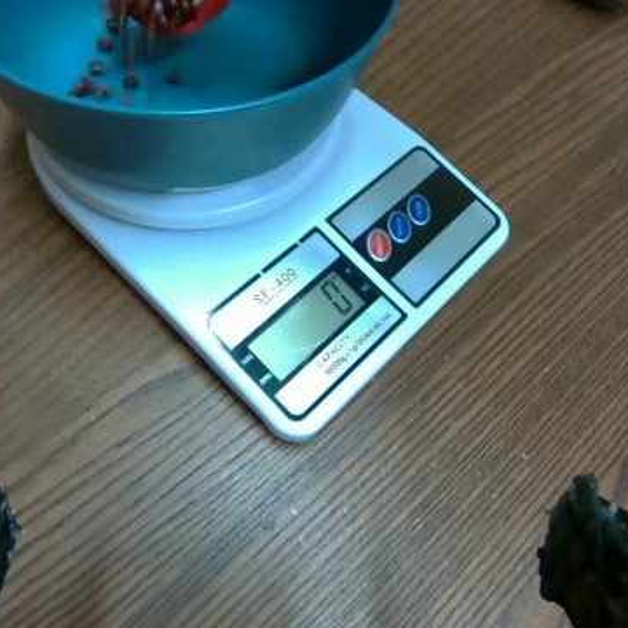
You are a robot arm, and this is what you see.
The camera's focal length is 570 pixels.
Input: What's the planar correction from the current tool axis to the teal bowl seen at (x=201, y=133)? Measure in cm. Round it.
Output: left: 3, then up: 5
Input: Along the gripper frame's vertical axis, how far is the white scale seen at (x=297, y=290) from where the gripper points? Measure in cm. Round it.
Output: down: 2
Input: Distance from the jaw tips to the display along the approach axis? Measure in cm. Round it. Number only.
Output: 13
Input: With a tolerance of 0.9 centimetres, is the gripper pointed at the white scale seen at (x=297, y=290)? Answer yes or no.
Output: No
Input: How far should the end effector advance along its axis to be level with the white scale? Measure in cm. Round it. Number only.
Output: 15
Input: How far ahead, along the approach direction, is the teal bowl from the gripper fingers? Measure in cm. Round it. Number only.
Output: 11
